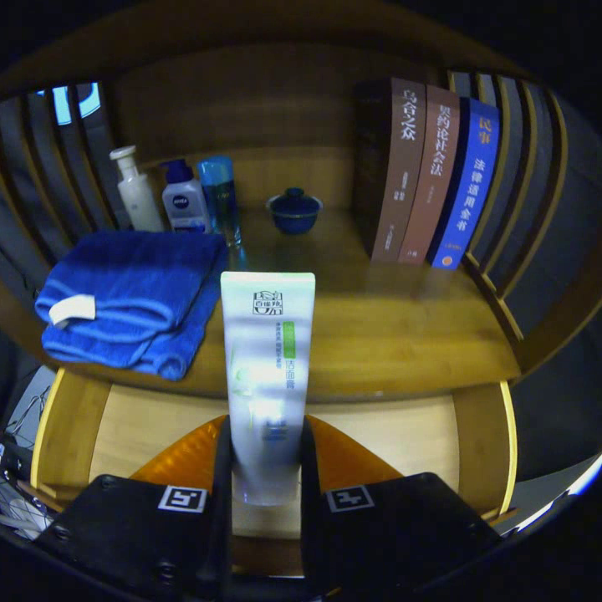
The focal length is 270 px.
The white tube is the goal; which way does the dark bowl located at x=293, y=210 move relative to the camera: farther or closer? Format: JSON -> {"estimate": "closer"}
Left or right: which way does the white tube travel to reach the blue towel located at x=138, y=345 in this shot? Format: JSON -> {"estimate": "left"}
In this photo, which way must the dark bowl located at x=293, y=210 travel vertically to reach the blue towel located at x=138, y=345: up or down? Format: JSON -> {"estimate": "down"}
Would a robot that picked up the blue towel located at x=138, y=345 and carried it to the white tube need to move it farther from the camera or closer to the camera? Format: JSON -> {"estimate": "closer"}
